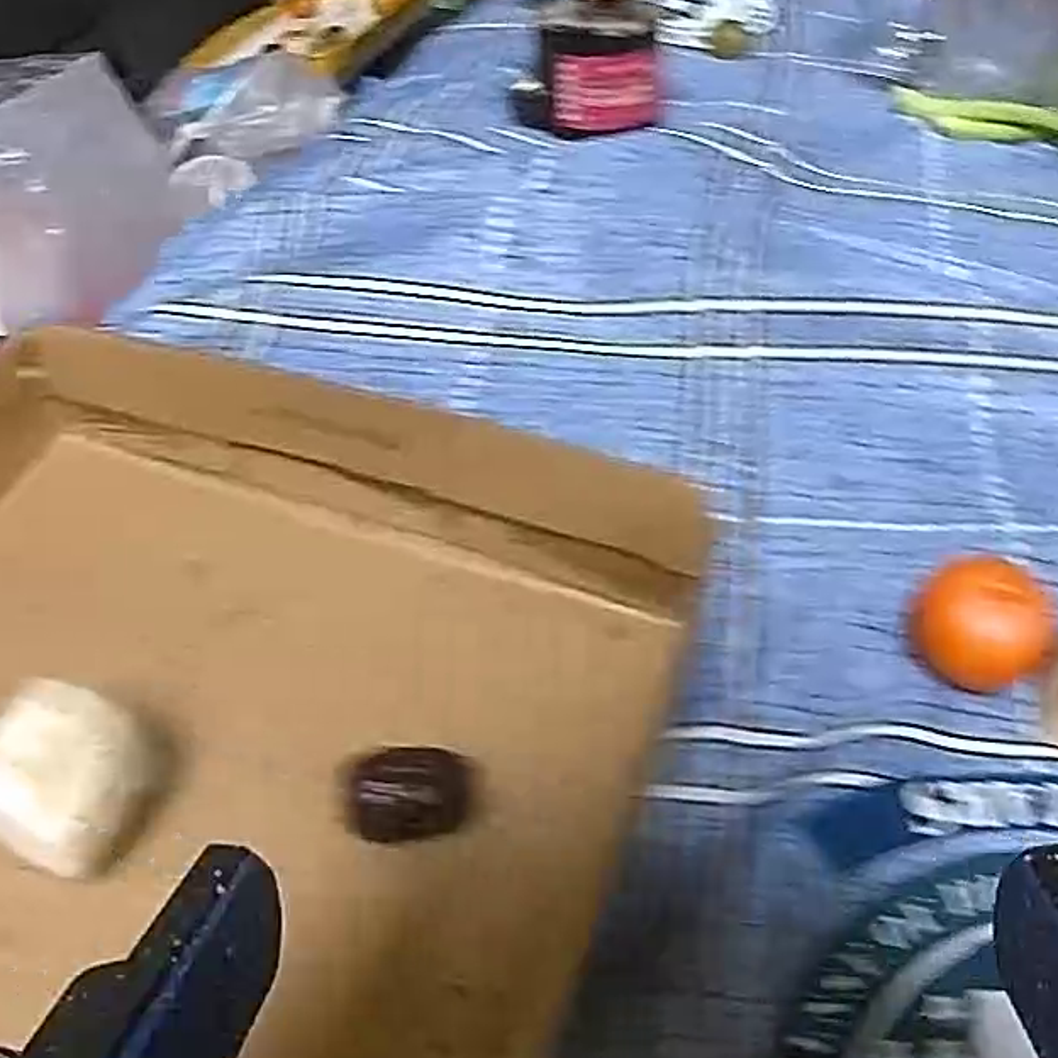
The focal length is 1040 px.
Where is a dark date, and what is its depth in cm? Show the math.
Location: (411, 796)
Endpoints: (343, 800), (477, 789)
Size in pixels = √((477 - 343)² + (800 - 789)²) = 134 px
Actual size ≈ 2.6 cm
Distance = focal length · actual size / size in pixels = 1040 · 2.6 / 134 = 20.2 cm
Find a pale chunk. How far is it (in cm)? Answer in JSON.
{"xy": [63, 779], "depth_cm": 16.7}
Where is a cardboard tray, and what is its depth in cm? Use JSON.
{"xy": [373, 431], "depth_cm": 24.2}
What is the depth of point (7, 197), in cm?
56.4
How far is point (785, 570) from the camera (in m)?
0.263
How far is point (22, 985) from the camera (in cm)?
16.4
